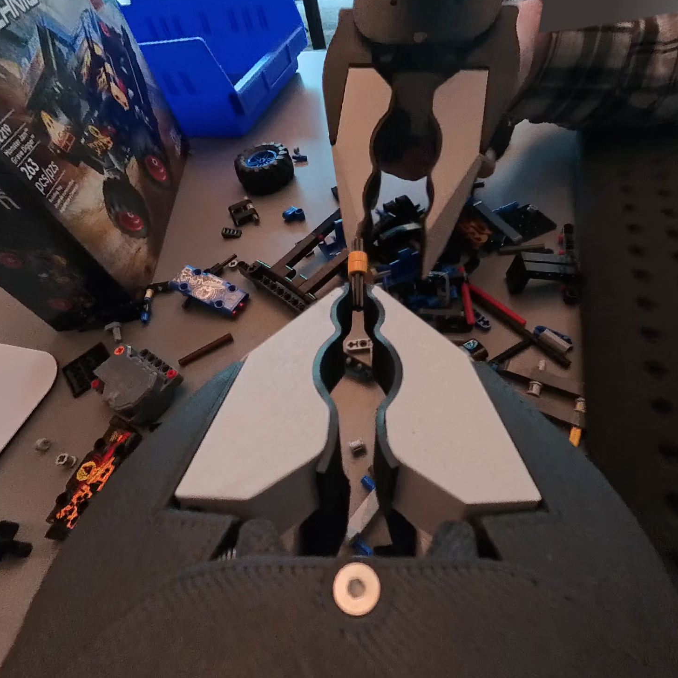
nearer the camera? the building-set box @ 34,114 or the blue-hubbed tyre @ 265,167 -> building-set box
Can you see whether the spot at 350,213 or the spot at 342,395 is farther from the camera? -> spot at 342,395
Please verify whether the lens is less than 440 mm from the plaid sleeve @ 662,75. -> yes
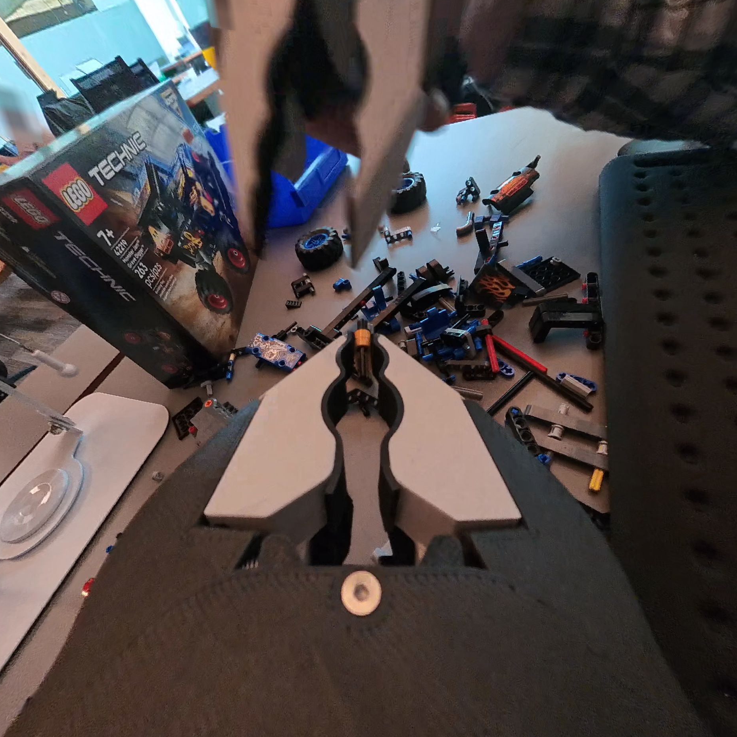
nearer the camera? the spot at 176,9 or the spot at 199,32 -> spot at 199,32
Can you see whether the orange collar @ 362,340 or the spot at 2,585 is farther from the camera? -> spot at 2,585
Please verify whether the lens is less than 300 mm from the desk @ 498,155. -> no
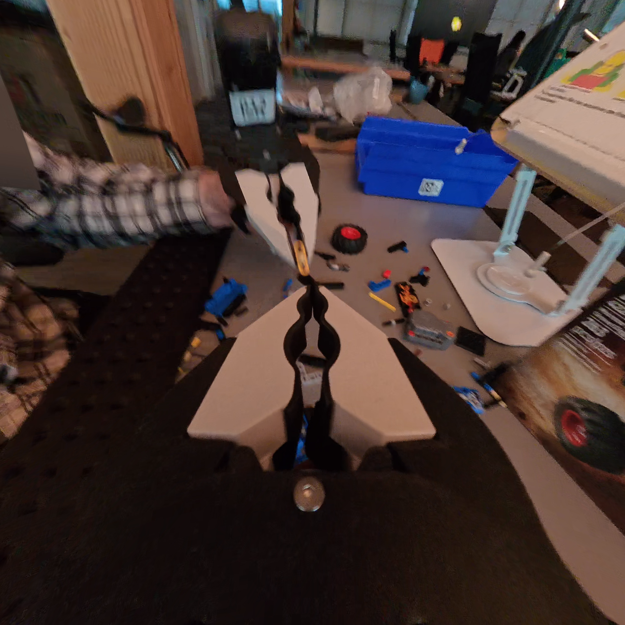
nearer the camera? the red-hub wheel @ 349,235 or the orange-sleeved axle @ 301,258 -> orange-sleeved axle
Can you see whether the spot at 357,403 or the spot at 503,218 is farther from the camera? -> spot at 503,218
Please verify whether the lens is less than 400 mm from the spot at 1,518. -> yes
